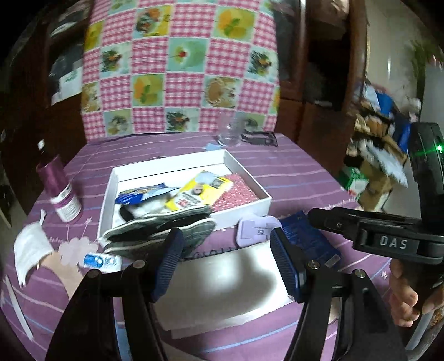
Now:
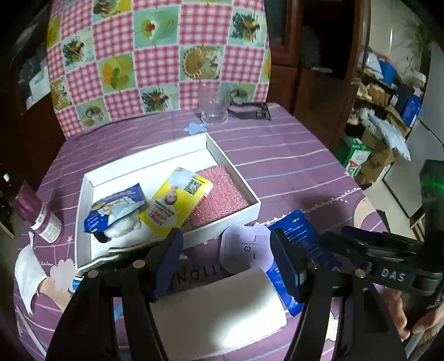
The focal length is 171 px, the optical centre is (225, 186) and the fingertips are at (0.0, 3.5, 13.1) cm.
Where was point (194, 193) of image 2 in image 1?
[217, 188]
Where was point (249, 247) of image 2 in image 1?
[262, 230]
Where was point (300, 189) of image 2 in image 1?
[303, 197]
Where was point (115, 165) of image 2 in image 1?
[143, 165]
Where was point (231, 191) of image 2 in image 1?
[246, 191]
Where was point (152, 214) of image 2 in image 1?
[179, 202]
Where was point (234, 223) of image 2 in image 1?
[250, 213]
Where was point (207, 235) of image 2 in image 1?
[227, 218]
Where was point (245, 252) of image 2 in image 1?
[258, 234]
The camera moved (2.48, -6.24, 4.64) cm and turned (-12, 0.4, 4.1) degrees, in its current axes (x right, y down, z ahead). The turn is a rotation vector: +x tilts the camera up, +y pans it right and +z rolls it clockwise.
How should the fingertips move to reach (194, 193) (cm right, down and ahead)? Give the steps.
Same point in image 1: (217, 188)
Lens distortion: small
Without the rotation = (217, 188) rotated by (12, -0.4, -4.1) degrees = (214, 152)
Disparity in y = 152 - 193 = -41 px
Pixels from centre = 152 - 186 = -34 px
Depth = (focal length * move down - pixels from centre * move ahead) / disparity = (171 * (-6.24) - (-34) * 4.64) / (-41) = (-1067.04 - (-157.76)) / (-41) = -909.28 / (-41) = 22.2 cm
Right of the camera ≈ -4.2 cm
Down from the camera ≈ 0.9 cm
From the fingertips = (right, down, depth) - fingertips = (-4.2, 0.9, 22.2) - (0.0, 3.5, 13.1) = (-4.2, -2.6, 9.1) cm
Between the fingers? no
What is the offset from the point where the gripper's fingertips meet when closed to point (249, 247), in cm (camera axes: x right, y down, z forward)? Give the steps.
Same point in image 1: (262, 230)
Lens distortion: small
Without the rotation = (262, 230) rotated by (12, -0.4, -4.1) degrees = (261, 191)
Disparity in y = 191 - 247 = -56 px
Pixels from centre = 191 - 186 = 5 px
Depth = (focal length * move down - pixels from centre * move ahead) / disparity = (171 * (-6.24) - 5 * 4.64) / (-56) = (-1067.04 - 23.2) / (-56) = -1090.24 / (-56) = 19.5 cm
Right of the camera ≈ 2.9 cm
Down from the camera ≈ 7.4 cm
From the fingertips = (right, down, depth) - fingertips = (2.9, 7.4, 19.5) - (0.0, 3.5, 13.1) = (2.9, 3.9, 6.4) cm
Between the fingers? no
